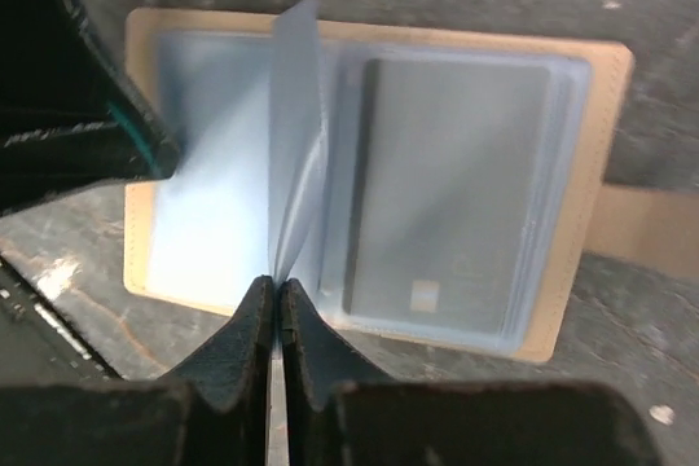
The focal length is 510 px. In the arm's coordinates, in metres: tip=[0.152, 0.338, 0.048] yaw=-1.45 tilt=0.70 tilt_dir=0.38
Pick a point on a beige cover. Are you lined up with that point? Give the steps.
Beige cover: at (611, 60)
Spot straight below the gripper: (290, 267)
Offset right in the image ≈ 0.096 m
Offset up in the image ≈ 0.066 m
Image right, in the arm's axes = (cos(yaw), sin(yaw)) = (cos(-1.45), sin(-1.45)) = (0.121, -0.993)
Image up, in the arm's axes = (-sin(yaw), cos(yaw)) = (0.993, 0.121)
Move = offset right · image right + offset up · image up = 0.096 · (0.121, -0.993) + 0.066 · (0.993, 0.121) = (0.077, -0.087) m
Target = tip + move = (0.152, 0.338) + (0.077, -0.087) = (0.229, 0.251) m
Distance to move = √(0.077² + (-0.087)²) = 0.116 m
Lined up (within 0.02 m)? 0.116 ≥ 0.02, so no
